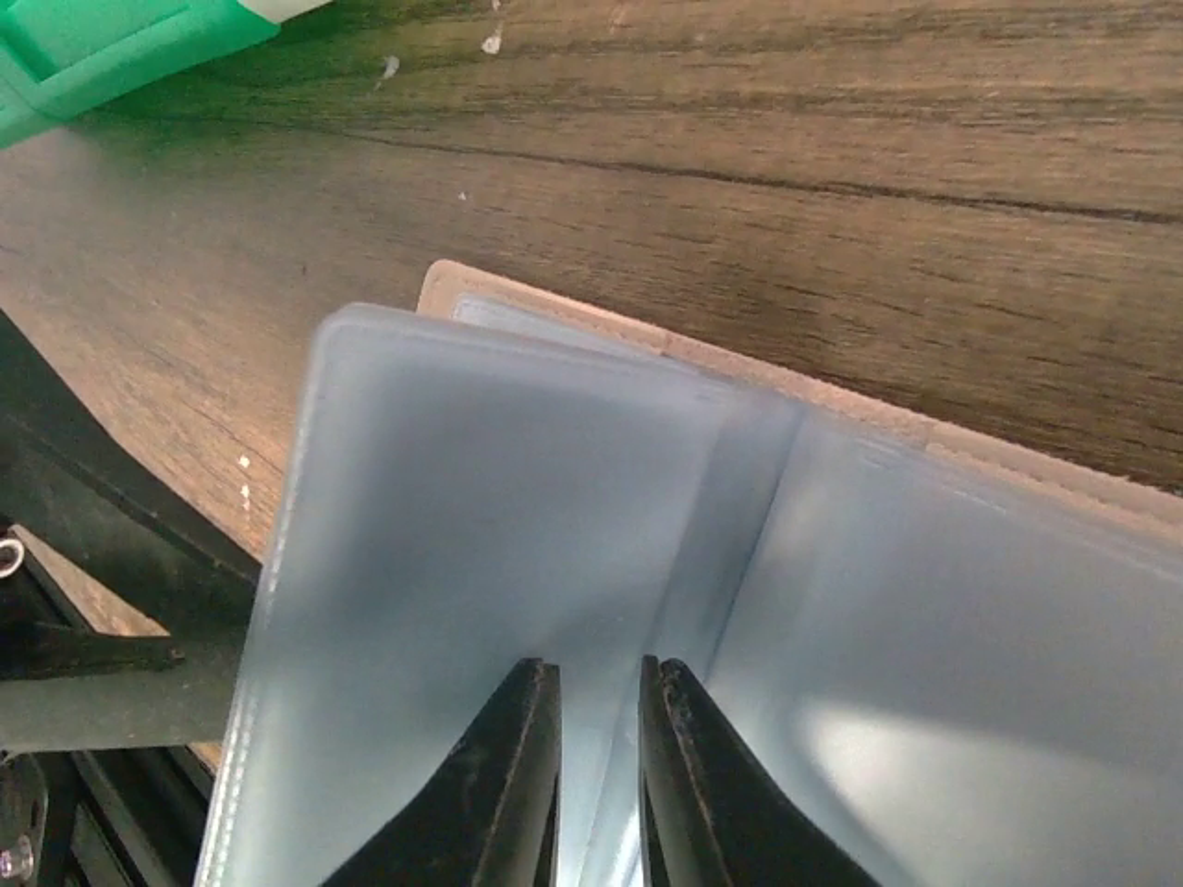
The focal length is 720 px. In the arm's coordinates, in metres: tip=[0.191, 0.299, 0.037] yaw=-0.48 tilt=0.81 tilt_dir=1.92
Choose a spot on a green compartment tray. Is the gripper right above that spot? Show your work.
Green compartment tray: at (71, 54)
Where the gripper would land: (601, 703)
Offset right in the image: about -0.157 m
Offset up in the image: about 0.141 m
Image right, in the arm's axes = (cos(yaw), sin(yaw)) = (cos(-0.48), sin(-0.48)) = (0.887, -0.462)
Image up, in the arm's axes = (-sin(yaw), cos(yaw)) = (0.462, 0.887)
Move = offset right * image right + offset up * image up = -0.157 * (0.887, -0.462) + 0.141 * (0.462, 0.887) = (-0.074, 0.198) m
Goal = tip + move = (0.191, 0.299) + (-0.074, 0.198) = (0.117, 0.497) m
Length of the move = sqrt((-0.074)^2 + 0.198^2) = 0.211 m
Lined up (within 0.02 m)? 0.211 >= 0.02, so no
